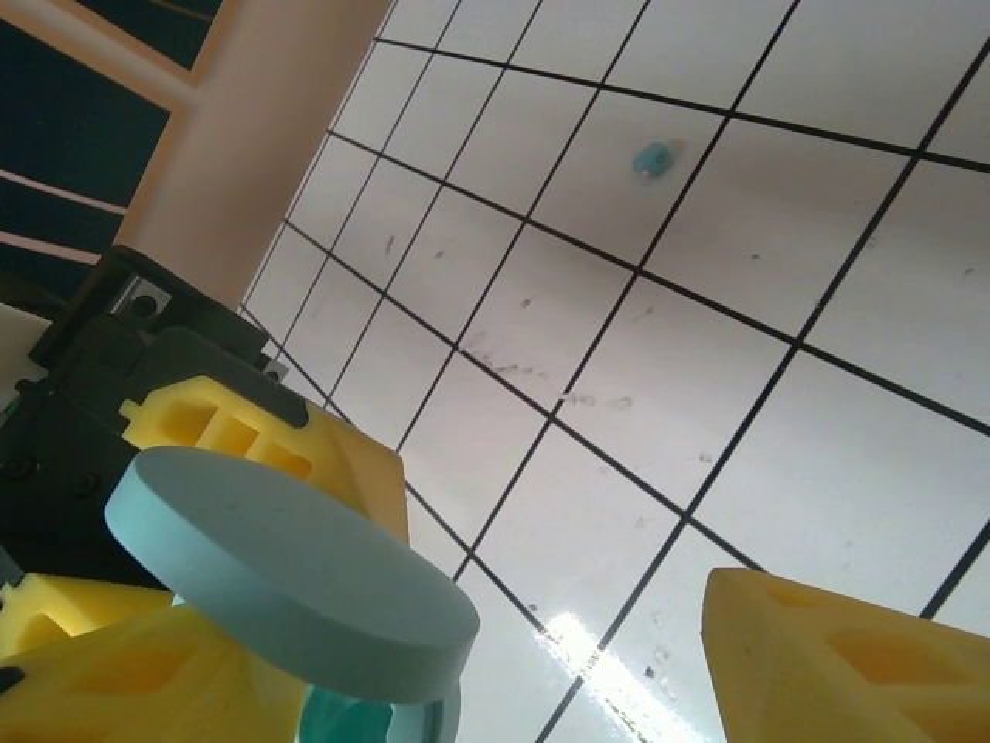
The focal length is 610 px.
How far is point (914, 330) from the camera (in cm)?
26.2
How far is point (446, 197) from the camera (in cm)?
47.7
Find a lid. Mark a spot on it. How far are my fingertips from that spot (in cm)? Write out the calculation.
Where the fingertips would meet: pixel (508, 603), depth ≈ 9.3 cm
Lid: pixel (328, 596), depth ≈ 7.4 cm
Forward = object depth − fingertip depth = 7.4 − 9.3 = -1.9 cm
Right of the fingertips ≈ -2.2 cm
Down from the fingertips ≈ -0.8 cm
Distance = √(forward² + right² + down²) = √((-1.9)² + (-2.2)² + (-0.8)²) = 3.0 cm
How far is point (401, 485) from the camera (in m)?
0.137
